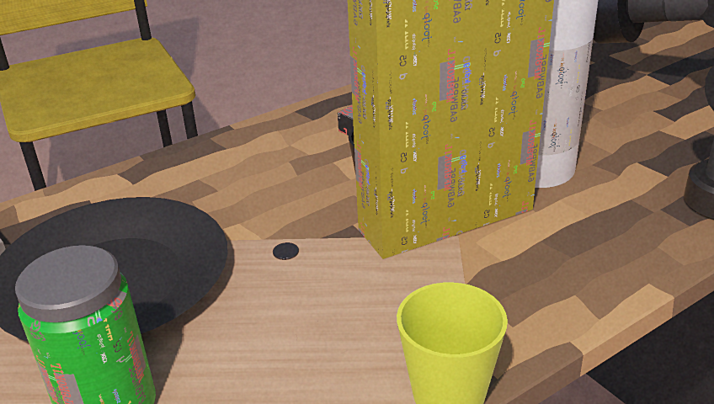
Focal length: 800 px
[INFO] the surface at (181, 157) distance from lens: 92.0 centimetres
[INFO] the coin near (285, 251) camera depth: 76.0 centimetres
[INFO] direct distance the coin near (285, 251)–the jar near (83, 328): 26.8 centimetres
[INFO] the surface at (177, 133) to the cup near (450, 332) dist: 224.1 centimetres
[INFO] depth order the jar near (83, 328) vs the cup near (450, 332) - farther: the cup
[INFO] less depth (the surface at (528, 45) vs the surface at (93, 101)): the surface at (528, 45)
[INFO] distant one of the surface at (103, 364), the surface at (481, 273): the surface at (481, 273)
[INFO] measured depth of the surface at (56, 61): 212.0 centimetres
